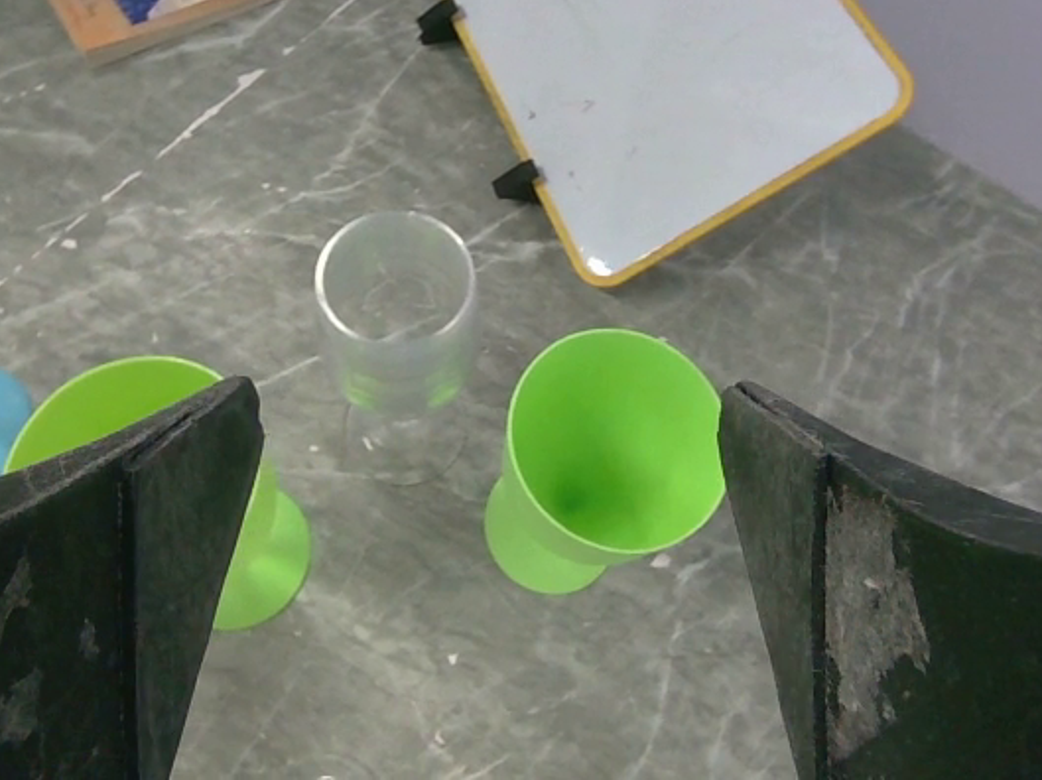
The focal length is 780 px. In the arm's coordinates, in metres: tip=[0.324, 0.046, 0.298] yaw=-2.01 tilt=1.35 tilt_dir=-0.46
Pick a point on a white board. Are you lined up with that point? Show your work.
White board: at (676, 60)
Where the gripper would land if lowered vertically: (453, 580)
Offset right in the picture ≈ 0.119 m
Offset up in the picture ≈ 0.292 m
Picture right, in the arm's axes = (cos(yaw), sin(yaw)) = (cos(-2.01), sin(-2.01)) = (-0.425, -0.905)
Picture up, in the arm's axes = (-sin(yaw), cos(yaw)) = (0.905, -0.425)
Move = offset right × picture right + offset up × picture up = 0.119 × (-0.425, -0.905) + 0.292 × (0.905, -0.425) = (0.214, -0.232) m
Target = tip + move = (0.324, 0.046) + (0.214, -0.232) = (0.538, -0.186) m
Distance to move = √(0.214² + (-0.232)²) = 0.316 m
Lined up (within 0.02 m)? 0.316 ≥ 0.02, so no
